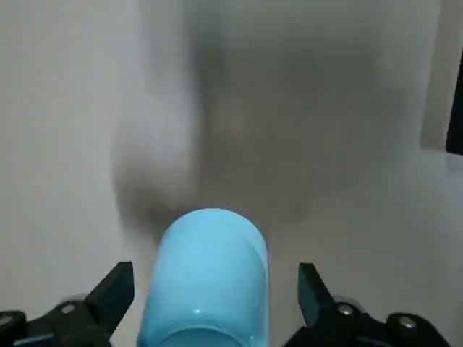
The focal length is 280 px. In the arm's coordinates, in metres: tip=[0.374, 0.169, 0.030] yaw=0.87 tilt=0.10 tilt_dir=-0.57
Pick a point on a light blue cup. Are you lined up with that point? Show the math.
Light blue cup: pixel (205, 278)
Where the gripper would land: (217, 268)
Gap right in the image ≈ -0.004 m
Gap up in the image ≈ 0.012 m, ignoring height (the point only appears below the landing spot because of the viewpoint)
Image right, in the arm's axes = (cos(yaw), sin(yaw)) = (cos(0.87), sin(0.87)) = (0.645, 0.764)
Image up, in the arm's axes = (-sin(yaw), cos(yaw)) = (-0.764, 0.645)
Move = gap right · image right + gap up · image up = -0.004 · (0.645, 0.764) + 0.012 · (-0.764, 0.645) = (-0.012, 0.005) m
Goal = tip + move = (0.374, 0.169) + (-0.012, 0.005) = (0.362, 0.174) m
Length of the move = √((-0.012)² + 0.005²) = 0.013 m
Lined up (within 0.02 m)? 0.013 < 0.02, so yes
